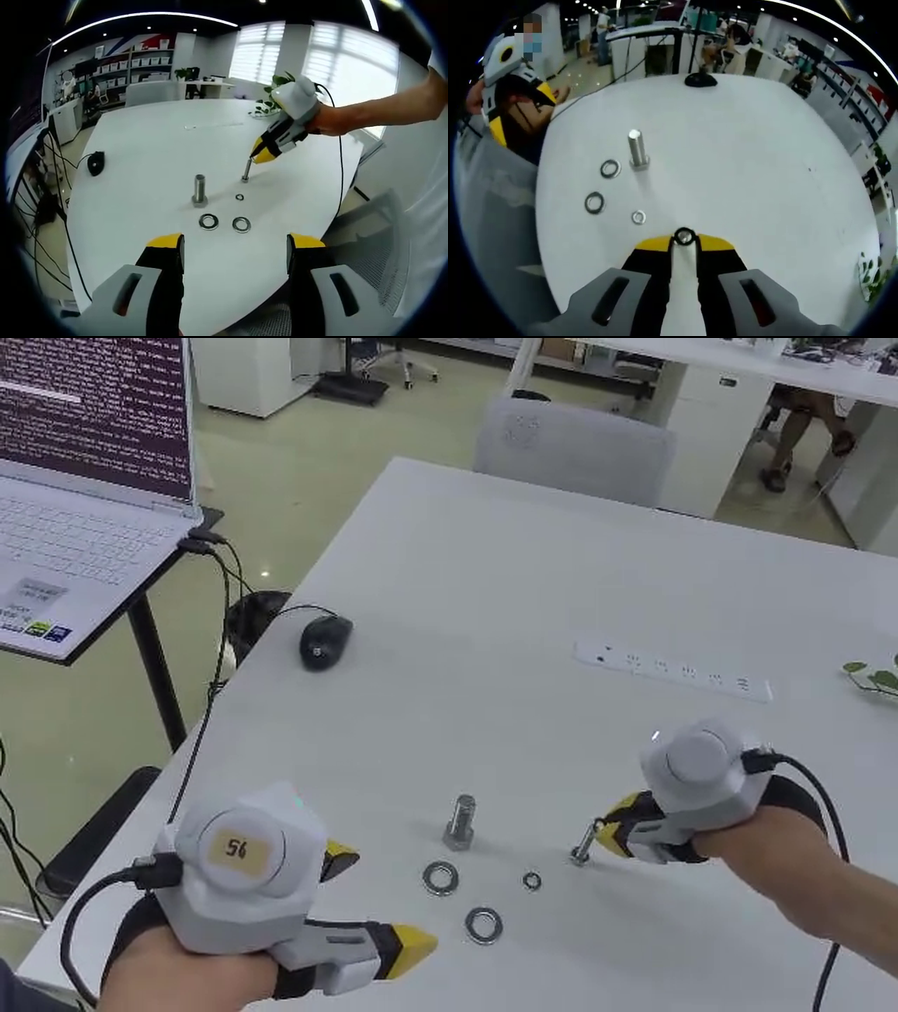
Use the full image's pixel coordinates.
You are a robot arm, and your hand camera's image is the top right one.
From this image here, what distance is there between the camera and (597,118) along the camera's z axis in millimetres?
292

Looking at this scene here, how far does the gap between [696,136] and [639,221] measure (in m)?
0.188

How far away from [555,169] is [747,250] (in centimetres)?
36.0

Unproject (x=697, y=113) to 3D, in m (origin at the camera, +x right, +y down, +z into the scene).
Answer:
(0.043, -0.134, 0.324)

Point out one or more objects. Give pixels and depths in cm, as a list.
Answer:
- small washer [638, 217]: 19.0 cm
- large bolt [637, 149]: 19.4 cm

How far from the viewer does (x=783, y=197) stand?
0.225 m

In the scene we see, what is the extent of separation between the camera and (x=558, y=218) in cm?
16.9

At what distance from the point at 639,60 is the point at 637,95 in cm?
169.0

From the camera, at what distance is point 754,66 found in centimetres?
225.3

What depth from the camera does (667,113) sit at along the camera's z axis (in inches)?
12.32

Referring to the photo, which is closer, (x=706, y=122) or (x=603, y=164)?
(x=603, y=164)

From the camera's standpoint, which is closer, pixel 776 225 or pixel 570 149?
pixel 776 225

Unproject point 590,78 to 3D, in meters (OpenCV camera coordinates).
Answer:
(-1.709, -1.778, 2.075)

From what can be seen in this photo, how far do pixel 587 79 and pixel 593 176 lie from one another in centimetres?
303.9

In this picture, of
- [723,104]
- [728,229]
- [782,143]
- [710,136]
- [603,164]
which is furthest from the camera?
[723,104]

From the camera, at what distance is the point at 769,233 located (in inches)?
7.41

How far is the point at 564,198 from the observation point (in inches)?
7.40

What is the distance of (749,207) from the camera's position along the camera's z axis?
8.30 inches
